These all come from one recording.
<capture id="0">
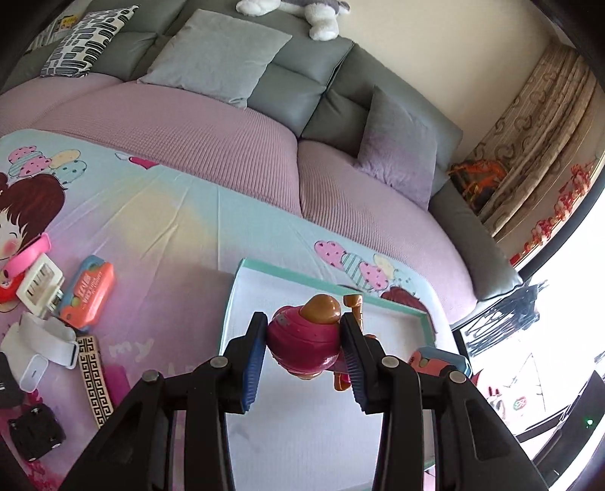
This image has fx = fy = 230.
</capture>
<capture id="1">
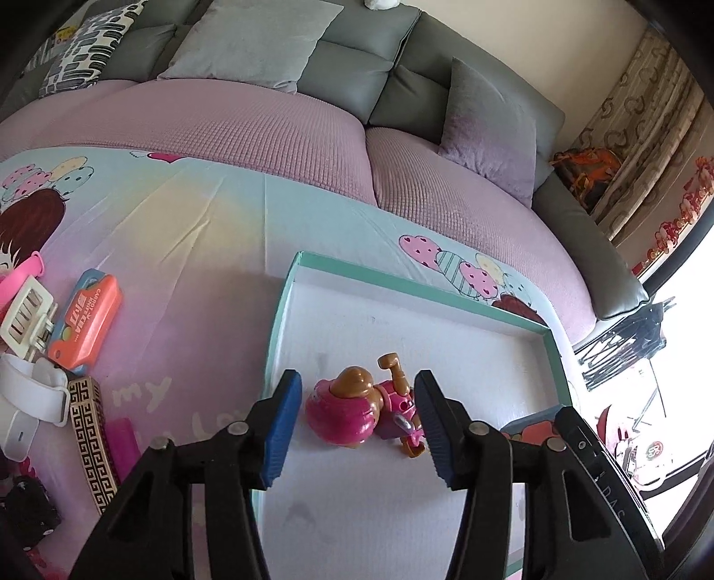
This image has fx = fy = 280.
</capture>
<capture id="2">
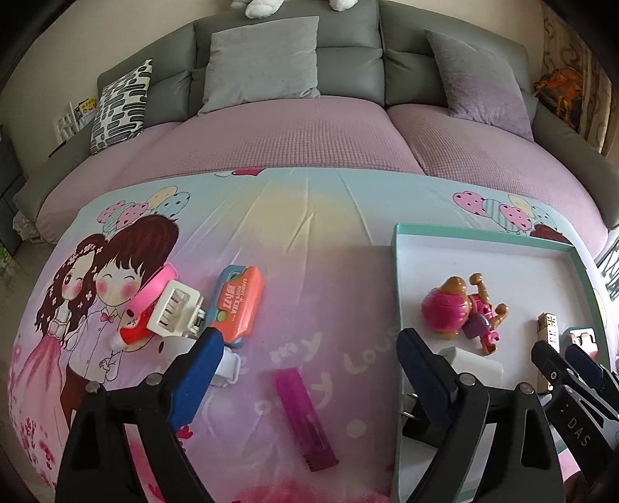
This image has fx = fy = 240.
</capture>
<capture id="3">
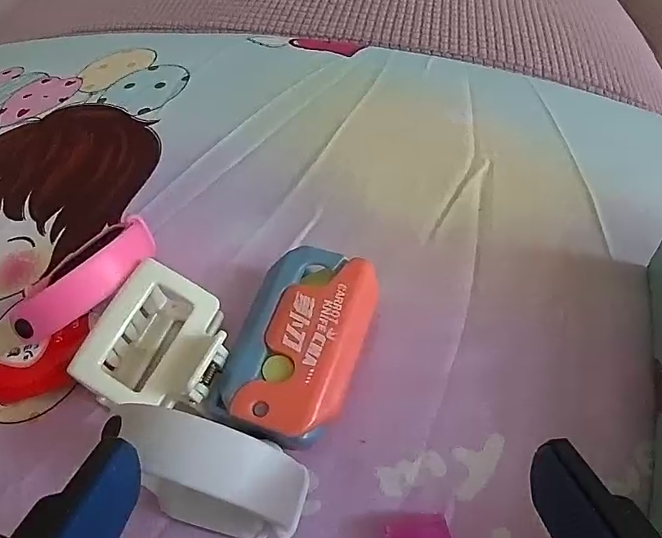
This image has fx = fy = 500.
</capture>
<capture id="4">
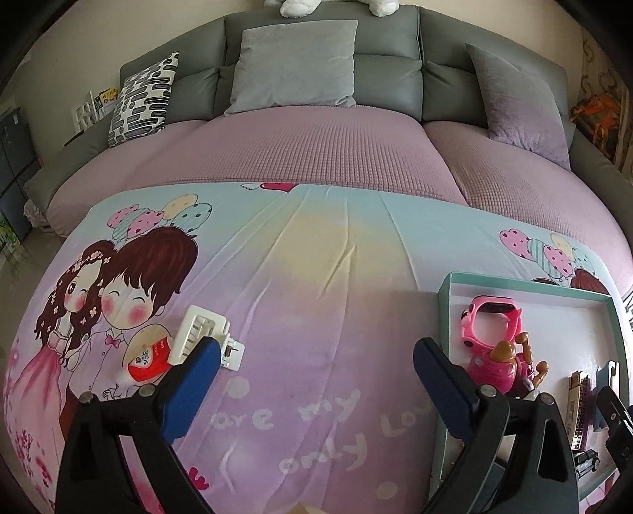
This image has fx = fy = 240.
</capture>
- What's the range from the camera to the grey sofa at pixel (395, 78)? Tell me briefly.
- Depth: 23.0in.
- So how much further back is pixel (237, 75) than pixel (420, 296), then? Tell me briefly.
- I'd say 14.1in.
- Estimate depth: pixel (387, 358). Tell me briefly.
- It's roughly 6.7in from the lens.
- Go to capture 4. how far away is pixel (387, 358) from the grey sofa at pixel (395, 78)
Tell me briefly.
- I'd say 33.3in.
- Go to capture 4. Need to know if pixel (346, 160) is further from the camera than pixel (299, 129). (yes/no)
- no
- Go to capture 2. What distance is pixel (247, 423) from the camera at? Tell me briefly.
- It's 5.6in away.
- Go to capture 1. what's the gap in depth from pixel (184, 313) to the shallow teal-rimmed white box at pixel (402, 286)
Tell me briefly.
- The shallow teal-rimmed white box at pixel (402, 286) is 2.1in farther back.
